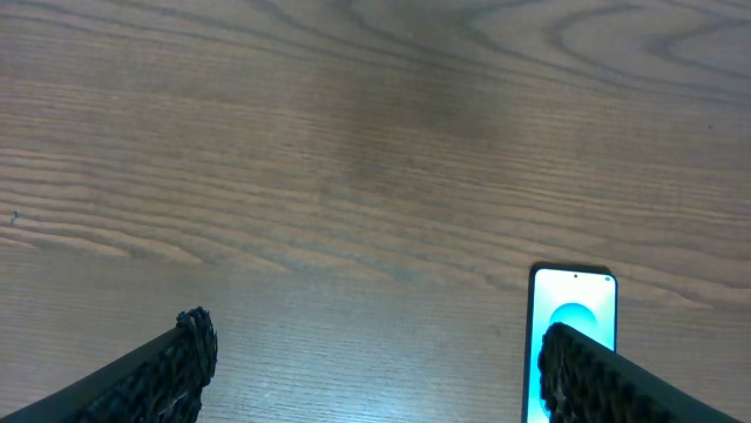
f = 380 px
Where's the phone seen at (572, 299) relative to the claw, left or right?
right

Along the approach vector, what's the offset from the TCP to the phone seen at (572, 299)? In centimetres, please.
18.9

